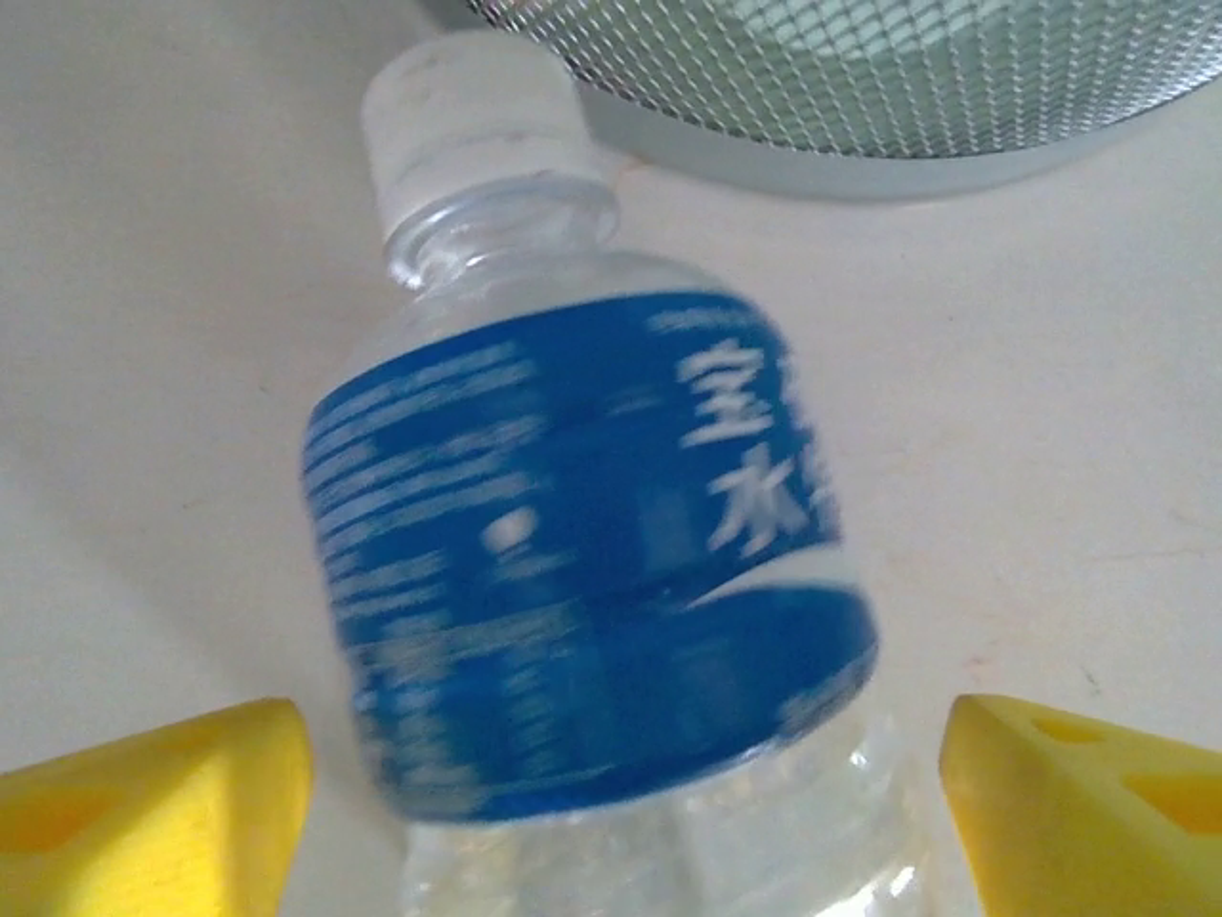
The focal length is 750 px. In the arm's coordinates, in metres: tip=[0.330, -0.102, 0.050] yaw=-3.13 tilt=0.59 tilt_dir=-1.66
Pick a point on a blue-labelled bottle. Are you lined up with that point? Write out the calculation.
Blue-labelled bottle: pixel (575, 575)
Where the gripper would land: (624, 737)
Gap right in the picture ≈ -0.006 m
Gap up in the picture ≈ 0.020 m
Picture right, in the arm's axes = (cos(yaw), sin(yaw)) = (cos(-3.13), sin(-3.13)) = (-1.000, -0.012)
Picture up, in the arm's axes = (-sin(yaw), cos(yaw)) = (0.012, -1.000)
Move = gap right × picture right + gap up × picture up = -0.006 × (-1.000, -0.012) + 0.020 × (0.012, -1.000) = (0.006, -0.020) m
Target = tip + move = (0.330, -0.102) + (0.006, -0.020) = (0.336, -0.122) m
Distance to move = √(0.006² + (-0.020)²) = 0.021 m
Lined up (within 0.02 m)? 0.021 ≥ 0.02, so no
